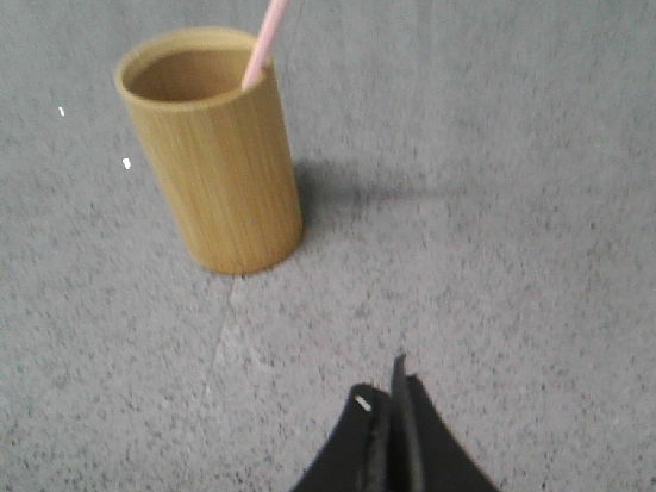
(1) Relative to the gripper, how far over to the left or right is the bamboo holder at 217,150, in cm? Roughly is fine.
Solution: left by 9 centimeters
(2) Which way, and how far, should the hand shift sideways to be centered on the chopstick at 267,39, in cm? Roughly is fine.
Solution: left by 6 centimeters
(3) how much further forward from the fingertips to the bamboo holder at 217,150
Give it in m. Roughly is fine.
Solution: 0.21 meters
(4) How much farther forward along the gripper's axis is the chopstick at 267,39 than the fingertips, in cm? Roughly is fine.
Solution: 21 centimeters
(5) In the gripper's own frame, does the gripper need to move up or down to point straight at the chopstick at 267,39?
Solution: up
